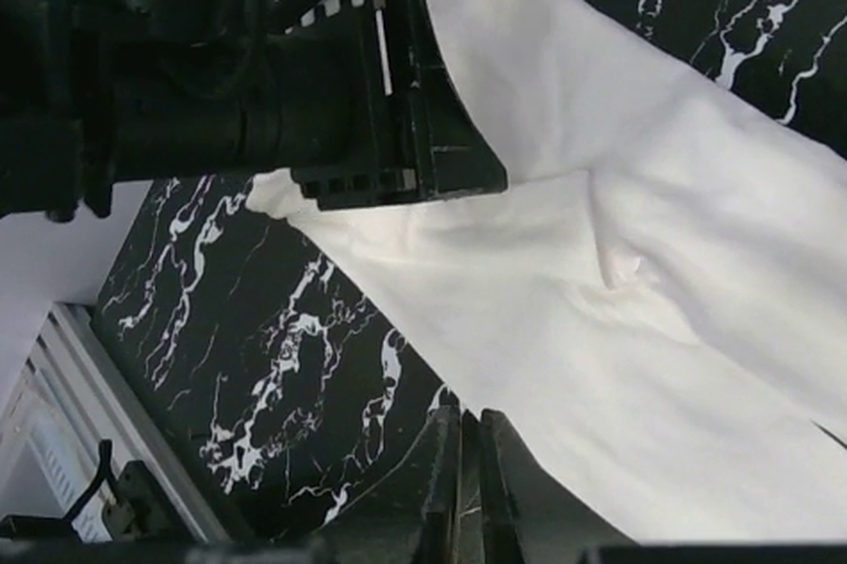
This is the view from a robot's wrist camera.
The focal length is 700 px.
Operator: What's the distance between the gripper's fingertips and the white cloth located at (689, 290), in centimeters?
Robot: 23.5 cm from the fingertips.
